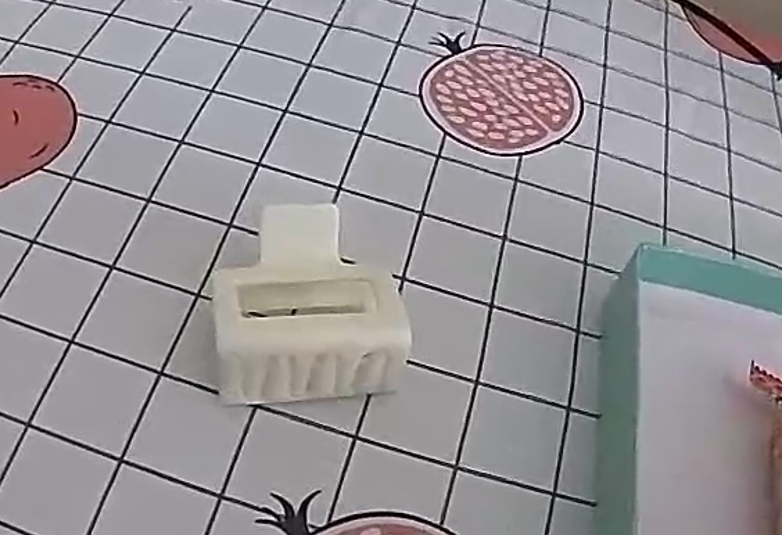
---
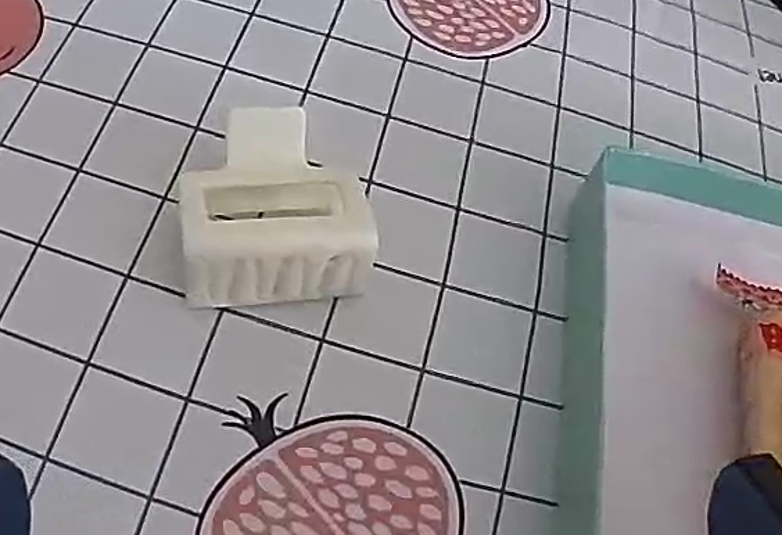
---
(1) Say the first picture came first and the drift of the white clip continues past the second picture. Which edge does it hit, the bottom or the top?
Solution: the top
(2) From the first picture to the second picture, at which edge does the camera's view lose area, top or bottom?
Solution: top
